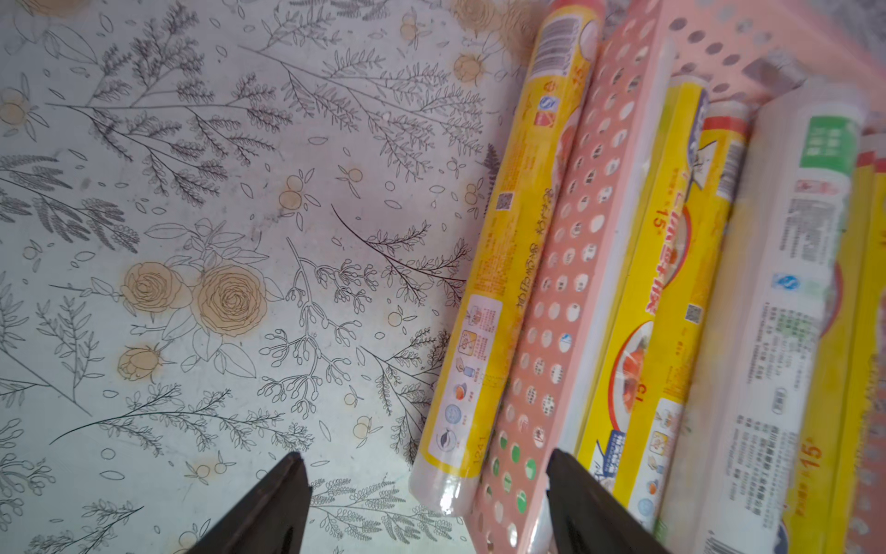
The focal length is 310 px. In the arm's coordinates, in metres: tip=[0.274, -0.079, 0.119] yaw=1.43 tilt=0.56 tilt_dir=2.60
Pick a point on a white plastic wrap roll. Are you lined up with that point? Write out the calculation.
White plastic wrap roll: at (743, 420)
Going straight down, the gripper lands at: (394, 375)
Offset right in the picture ~ 0.204 m
Offset up in the picture ~ -0.023 m
Picture right, in the arm's axes = (cos(yaw), sin(yaw)) = (cos(1.43), sin(1.43)) = (0.140, 0.990)
Picture up, in the arm's axes = (-sin(yaw), cos(yaw)) = (-0.990, 0.140)
Move = offset right * picture right + offset up * picture up = 0.204 * (0.140, 0.990) + (-0.023) * (-0.990, 0.140) = (0.051, 0.199) m
Target = tip + move = (0.274, -0.079) + (0.051, 0.199) = (0.325, 0.120) m
Length of the move = sqrt(0.051**2 + 0.199**2) = 0.205 m
Lined up (within 0.02 m)? 0.205 >= 0.02, so no
